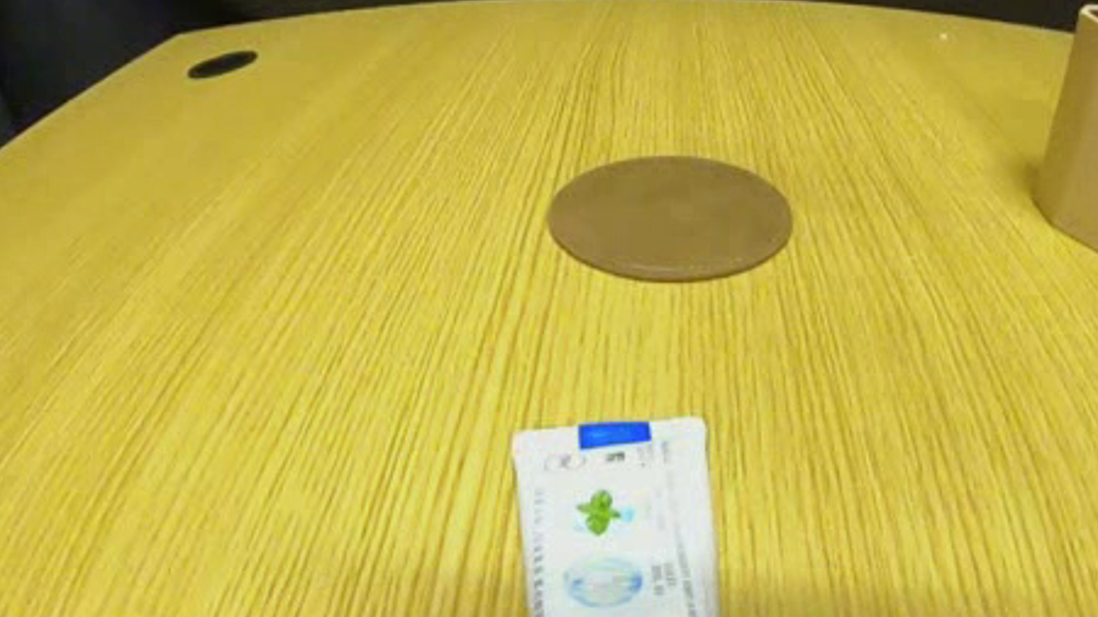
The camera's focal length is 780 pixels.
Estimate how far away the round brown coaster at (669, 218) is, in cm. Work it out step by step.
Physical span ≈ 10.0 cm
Edge pixels: (547, 219), (791, 219)
Span in pixels = 791 - 547 = 244 px
Distance from the camera = focal length × physical span / span in pixels = 780 × 10.0 / 244 = 32.0 cm
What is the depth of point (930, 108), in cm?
41.7
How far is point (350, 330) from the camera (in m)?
0.26
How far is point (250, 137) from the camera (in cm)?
39.5
